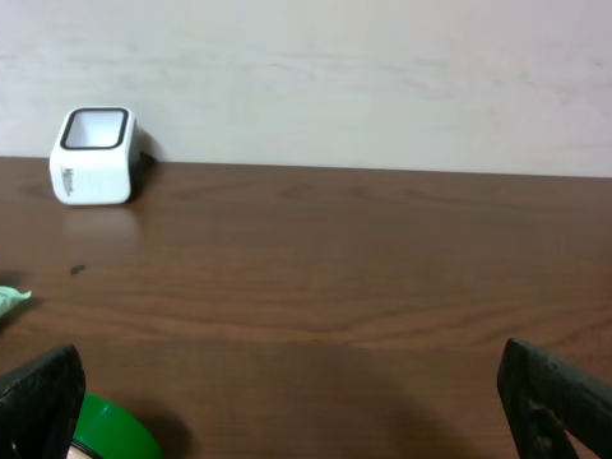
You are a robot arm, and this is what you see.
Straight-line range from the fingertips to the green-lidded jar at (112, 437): 138 mm.
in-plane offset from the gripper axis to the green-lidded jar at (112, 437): 79 mm left and 96 mm down.
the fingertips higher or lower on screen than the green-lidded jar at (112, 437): Higher.
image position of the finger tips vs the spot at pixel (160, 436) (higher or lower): Higher.
